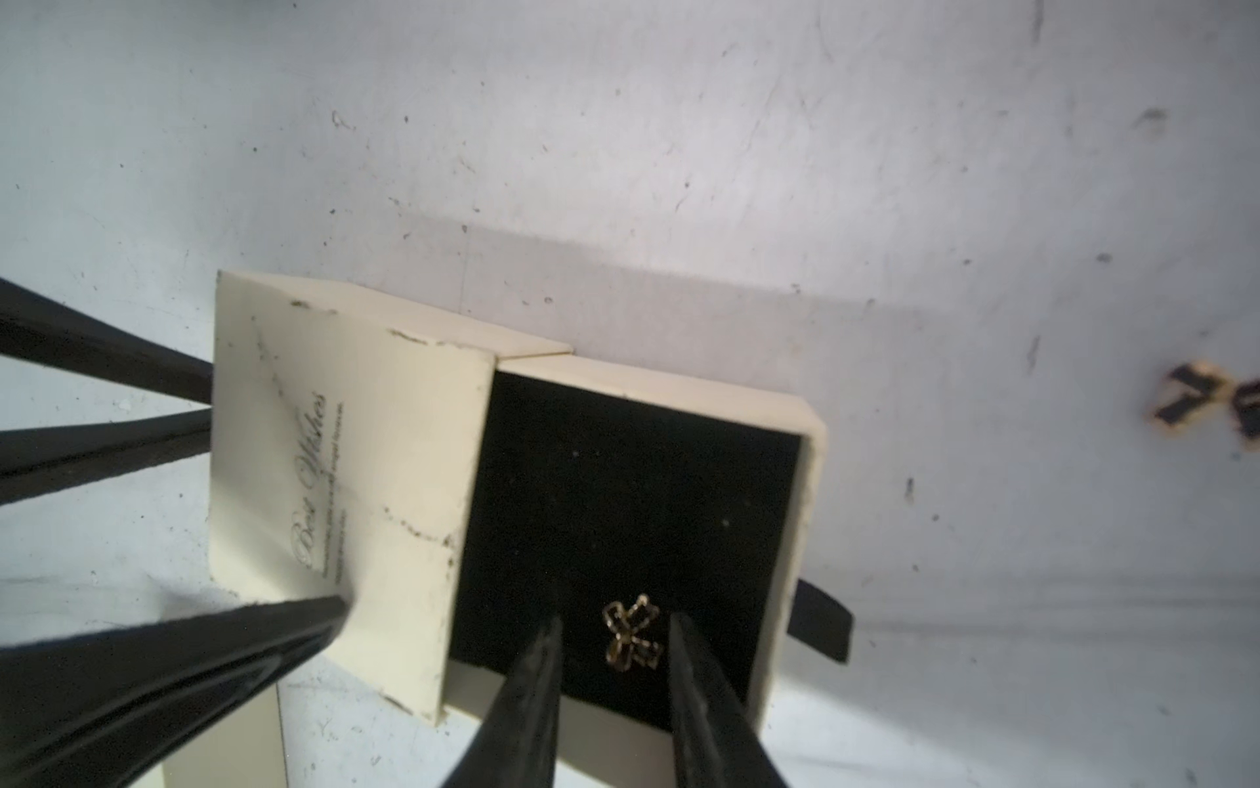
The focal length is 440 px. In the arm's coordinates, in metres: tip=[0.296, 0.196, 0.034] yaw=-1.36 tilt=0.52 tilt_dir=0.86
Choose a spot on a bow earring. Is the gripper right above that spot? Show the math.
Bow earring: pixel (630, 631)
Going straight down, the gripper lands at: (619, 636)
Error right in the image ≈ 0.002 m
Error up in the image ≈ 0.002 m
Image right, in the arm's axes = (cos(yaw), sin(yaw)) = (cos(-1.36), sin(-1.36)) = (0.209, -0.978)
Image up, in the arm's axes = (-sin(yaw), cos(yaw)) = (0.978, 0.209)
Move = error right · image right + error up · image up = 0.002 · (0.209, -0.978) + 0.002 · (0.978, 0.209) = (0.002, -0.002) m
Goal = tip + move = (0.296, 0.196) + (0.002, -0.002) = (0.298, 0.194) m
Distance to move = √(0.002² + (-0.002)²) = 0.003 m
Lined up (within 0.02 m)? 0.003 < 0.02, so yes
